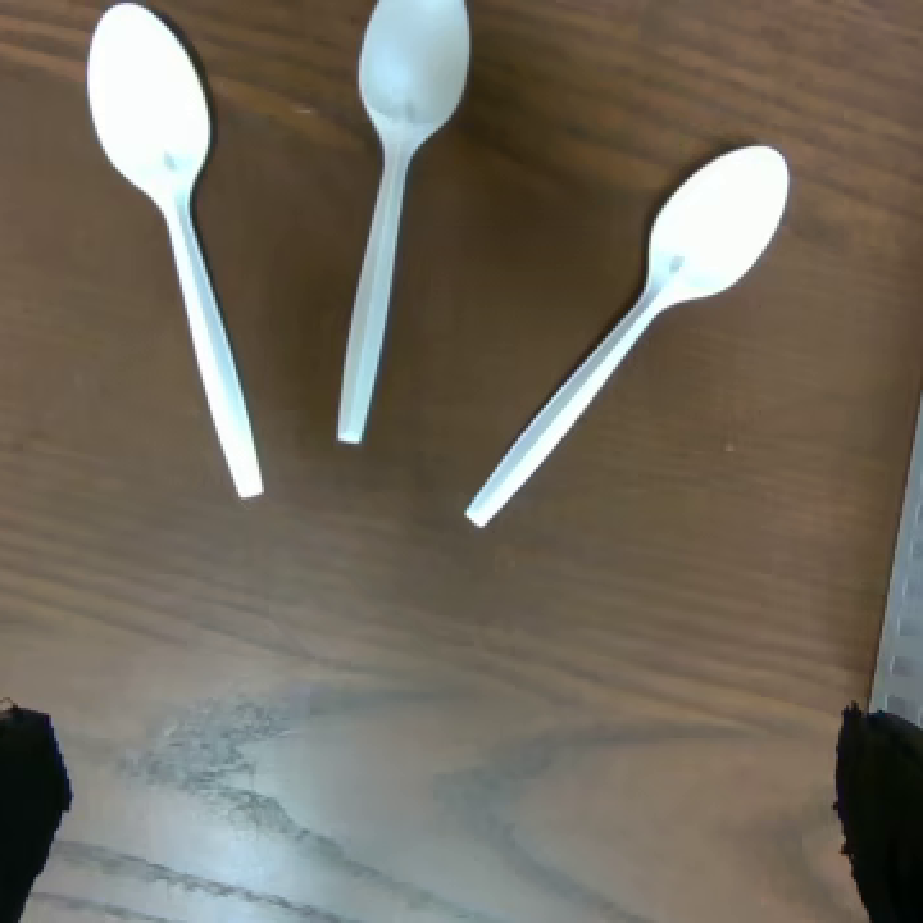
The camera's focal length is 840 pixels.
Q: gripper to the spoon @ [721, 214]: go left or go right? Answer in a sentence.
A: To reach the spoon @ [721, 214], the hand has to go right.
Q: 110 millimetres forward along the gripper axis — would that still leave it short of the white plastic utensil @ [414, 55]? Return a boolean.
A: true
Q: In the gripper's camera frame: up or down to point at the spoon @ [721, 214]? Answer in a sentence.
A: To point straight at the spoon @ [721, 214], the robot's hand shifts in its camera picture up.
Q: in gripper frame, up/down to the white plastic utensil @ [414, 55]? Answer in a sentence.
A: To line the gripper up with the white plastic utensil @ [414, 55] in its own frame, it must move 73 millimetres up.
